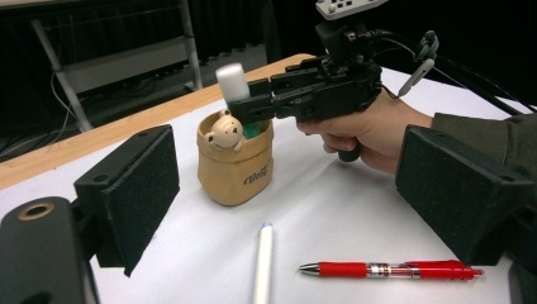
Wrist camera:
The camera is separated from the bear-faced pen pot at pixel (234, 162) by 25.9 cm.
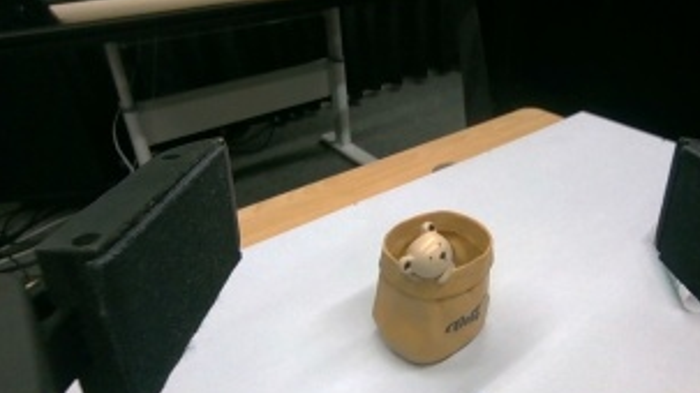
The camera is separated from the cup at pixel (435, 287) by 31.4 cm.
